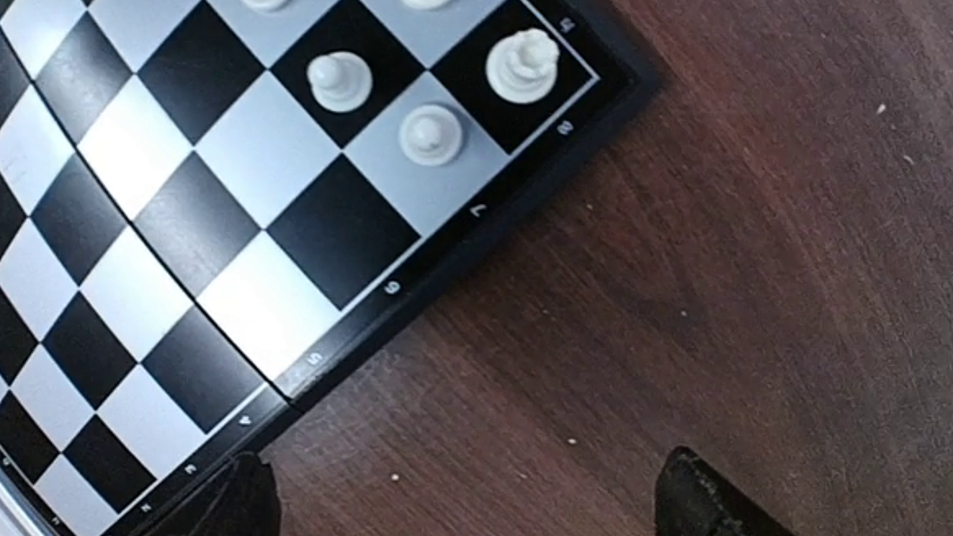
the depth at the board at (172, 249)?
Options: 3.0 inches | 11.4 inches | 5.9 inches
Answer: 5.9 inches
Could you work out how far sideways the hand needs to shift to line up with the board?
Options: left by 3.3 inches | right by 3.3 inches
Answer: left by 3.3 inches
